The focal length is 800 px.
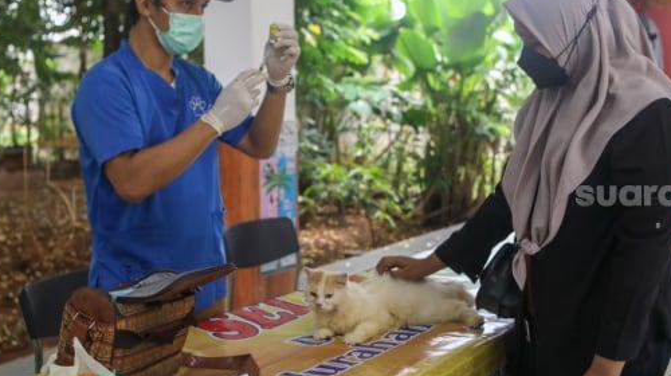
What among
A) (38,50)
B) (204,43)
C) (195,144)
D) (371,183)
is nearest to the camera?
(195,144)

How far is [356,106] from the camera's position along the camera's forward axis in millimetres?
6992

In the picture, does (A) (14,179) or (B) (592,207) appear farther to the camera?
(A) (14,179)

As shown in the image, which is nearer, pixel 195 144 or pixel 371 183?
pixel 195 144

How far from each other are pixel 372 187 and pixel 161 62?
17.8 ft

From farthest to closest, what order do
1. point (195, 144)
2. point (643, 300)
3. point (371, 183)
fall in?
point (371, 183) → point (195, 144) → point (643, 300)

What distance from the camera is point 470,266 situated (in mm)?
2123

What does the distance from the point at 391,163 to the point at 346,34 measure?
1.97m

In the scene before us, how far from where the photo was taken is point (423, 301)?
6.83 feet

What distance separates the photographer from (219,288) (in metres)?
2.22

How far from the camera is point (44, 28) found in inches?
245

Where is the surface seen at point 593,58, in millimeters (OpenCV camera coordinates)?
(524, -263, 1605)

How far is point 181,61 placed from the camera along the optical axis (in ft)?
7.46

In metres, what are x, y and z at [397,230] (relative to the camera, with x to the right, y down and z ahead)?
(0.60, 0.41, 7.68)

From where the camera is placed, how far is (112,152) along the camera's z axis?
1902 mm

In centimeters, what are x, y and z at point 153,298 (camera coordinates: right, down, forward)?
(-34, 21, 150)

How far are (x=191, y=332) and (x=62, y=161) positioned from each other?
6.21m

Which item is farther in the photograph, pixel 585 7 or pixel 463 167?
pixel 463 167

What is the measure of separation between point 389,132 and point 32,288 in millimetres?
6211

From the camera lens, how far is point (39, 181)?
26.6ft

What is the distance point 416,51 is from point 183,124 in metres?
5.16

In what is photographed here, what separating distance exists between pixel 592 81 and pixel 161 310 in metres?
0.97

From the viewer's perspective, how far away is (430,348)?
1899 mm
